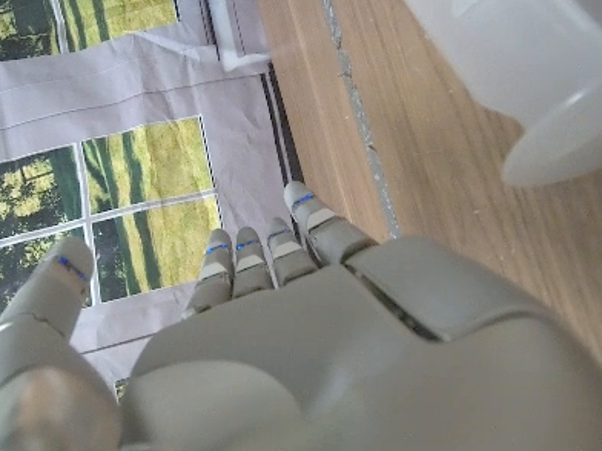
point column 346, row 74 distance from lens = 11.4 inches
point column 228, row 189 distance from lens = 20.3 inches
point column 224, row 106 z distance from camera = 20.7 inches
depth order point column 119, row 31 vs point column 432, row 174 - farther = point column 119, row 31
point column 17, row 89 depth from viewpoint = 18.1 inches
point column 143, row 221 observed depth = 18.5 inches
